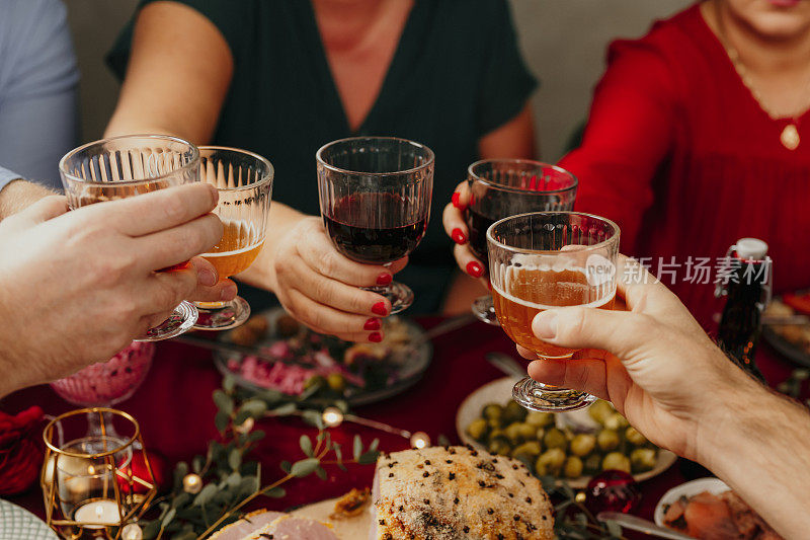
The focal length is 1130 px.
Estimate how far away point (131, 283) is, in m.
0.735
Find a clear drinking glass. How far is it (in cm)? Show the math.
Position in the image: (132, 179)
Opposite edges: (113, 137), (184, 331)
Size in pixels = sqrt((184 - 113)^2 + (331 - 137)^2) = 207 px
Physical size: about 14.9 cm
Depth = focal length * physical size / size in pixels = 1130 * 14.9 / 207 = 81.3 cm
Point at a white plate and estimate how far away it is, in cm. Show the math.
Position in the image: (561, 421)
Opposite edges: (464, 401), (670, 466)
Size in pixels = sqrt((670 - 464)^2 + (466 - 401)^2) = 216 px
Physical size: about 20.6 cm
Depth = focal length * physical size / size in pixels = 1130 * 20.6 / 216 = 107.8 cm
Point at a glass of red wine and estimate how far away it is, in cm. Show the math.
Position in the image: (376, 202)
Opposite edges: (366, 137), (394, 311)
Size in pixels = sqrt((394 - 366)^2 + (311 - 137)^2) = 176 px
Physical size: about 14.1 cm
Depth = focal length * physical size / size in pixels = 1130 * 14.1 / 176 = 90.5 cm
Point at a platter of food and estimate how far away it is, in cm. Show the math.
Position in the image: (420, 504)
Opposite edges: (214, 537), (542, 488)
Size in pixels = sqrt((542 - 214)^2 + (537 - 488)^2) = 332 px
Physical size: about 25.4 cm
Depth = focal length * physical size / size in pixels = 1130 * 25.4 / 332 = 86.5 cm
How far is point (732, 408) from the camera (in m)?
0.785
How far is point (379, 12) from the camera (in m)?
1.474
